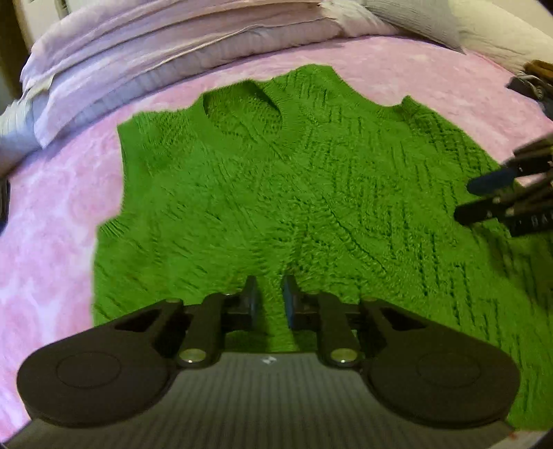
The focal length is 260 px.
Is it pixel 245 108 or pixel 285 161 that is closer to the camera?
pixel 285 161

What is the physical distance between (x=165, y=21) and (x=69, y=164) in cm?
34.1

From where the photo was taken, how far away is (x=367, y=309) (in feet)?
0.273

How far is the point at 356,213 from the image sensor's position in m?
0.185

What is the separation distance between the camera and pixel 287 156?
244mm

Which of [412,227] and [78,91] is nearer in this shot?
[412,227]

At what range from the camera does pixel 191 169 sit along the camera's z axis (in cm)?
25.1

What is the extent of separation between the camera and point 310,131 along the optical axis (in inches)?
10.50

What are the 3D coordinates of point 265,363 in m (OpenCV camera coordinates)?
(-0.001, 0.036, 0.058)

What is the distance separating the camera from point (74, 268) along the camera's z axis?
20.9 cm

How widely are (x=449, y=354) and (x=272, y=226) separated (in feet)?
0.495

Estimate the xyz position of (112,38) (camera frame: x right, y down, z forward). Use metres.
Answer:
(-0.314, -0.365, 0.345)

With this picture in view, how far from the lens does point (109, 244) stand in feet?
0.662

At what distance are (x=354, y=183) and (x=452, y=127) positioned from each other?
0.154m

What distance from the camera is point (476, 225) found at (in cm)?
15.6

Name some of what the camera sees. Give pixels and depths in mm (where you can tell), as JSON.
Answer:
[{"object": "pink blanket", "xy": [52, 225], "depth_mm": 258}, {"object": "grey pillow", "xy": [414, 17]}, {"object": "green knitted sleeveless vest", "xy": [294, 180], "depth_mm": 220}]

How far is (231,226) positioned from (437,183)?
18.3cm

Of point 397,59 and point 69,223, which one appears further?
point 397,59
